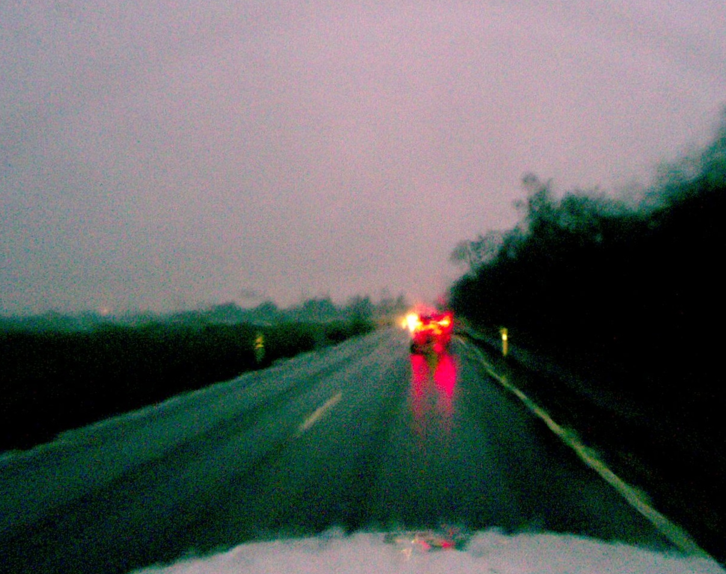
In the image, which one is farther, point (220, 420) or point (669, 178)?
point (669, 178)

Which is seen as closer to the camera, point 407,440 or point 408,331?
point 407,440

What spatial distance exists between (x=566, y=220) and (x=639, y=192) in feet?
31.2

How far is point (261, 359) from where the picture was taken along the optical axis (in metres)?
21.2

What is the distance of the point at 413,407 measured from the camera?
30.6 ft

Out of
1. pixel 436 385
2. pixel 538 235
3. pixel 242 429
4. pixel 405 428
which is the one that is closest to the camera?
pixel 405 428

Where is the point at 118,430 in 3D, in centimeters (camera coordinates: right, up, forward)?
(-365, -214, 912)

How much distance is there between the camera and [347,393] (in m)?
11.2

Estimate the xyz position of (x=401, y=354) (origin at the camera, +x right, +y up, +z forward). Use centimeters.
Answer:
(161, -275, 2373)

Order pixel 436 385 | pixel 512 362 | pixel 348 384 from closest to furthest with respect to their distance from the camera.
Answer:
pixel 348 384, pixel 512 362, pixel 436 385

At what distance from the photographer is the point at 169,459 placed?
673 cm

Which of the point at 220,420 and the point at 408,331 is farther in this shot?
the point at 408,331

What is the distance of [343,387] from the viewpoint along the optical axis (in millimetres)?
11575

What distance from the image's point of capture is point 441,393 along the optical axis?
23449 mm

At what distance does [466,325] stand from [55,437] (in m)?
17.1

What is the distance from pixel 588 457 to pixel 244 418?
5.26 m

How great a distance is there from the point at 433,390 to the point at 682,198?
11601mm

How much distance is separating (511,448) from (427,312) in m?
17.6

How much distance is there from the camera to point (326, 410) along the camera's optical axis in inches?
374

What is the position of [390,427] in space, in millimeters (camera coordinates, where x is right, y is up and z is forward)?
(382, -1879, 7861)

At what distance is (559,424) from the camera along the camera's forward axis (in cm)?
750

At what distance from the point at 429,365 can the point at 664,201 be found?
35.6ft

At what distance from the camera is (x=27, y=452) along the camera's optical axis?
782 cm
